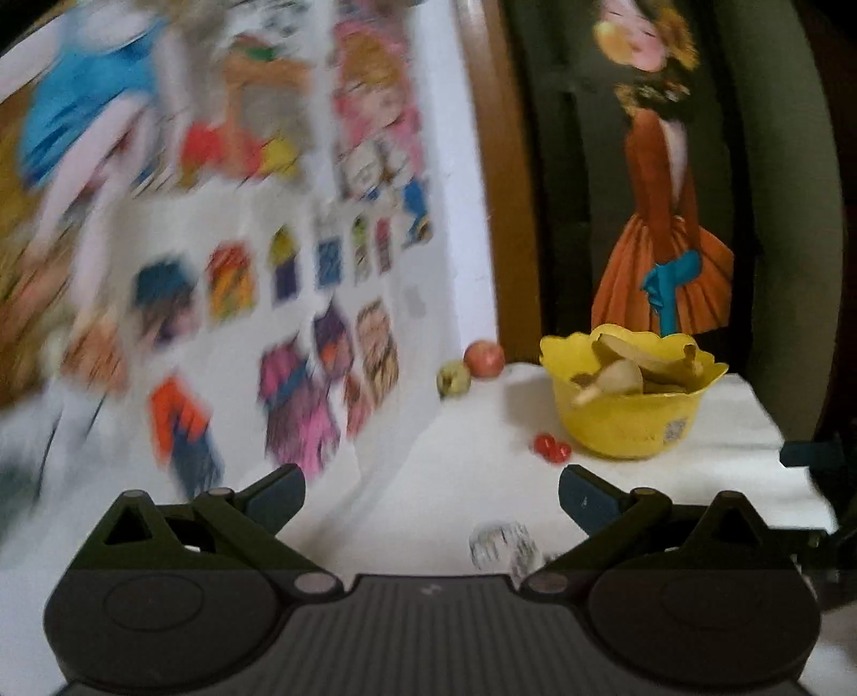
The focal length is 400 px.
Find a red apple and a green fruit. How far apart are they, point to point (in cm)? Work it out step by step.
Red apple: at (483, 356), depth ≈ 63.6 cm
Green fruit: at (453, 378), depth ≈ 58.6 cm
Offset across the image ≈ 6.1 cm
Depth offset = 63.6 − 58.6 = 5.0 cm
Distance = √(offset across the image² + depth offset²) = √(6.1² + 5.0²) = 7.9 cm
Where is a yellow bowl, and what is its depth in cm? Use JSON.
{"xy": [635, 426], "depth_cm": 34.5}
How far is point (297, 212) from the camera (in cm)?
27.8
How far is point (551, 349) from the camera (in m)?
0.468
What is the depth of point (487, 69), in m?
0.519
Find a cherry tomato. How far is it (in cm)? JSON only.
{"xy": [542, 443], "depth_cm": 42.4}
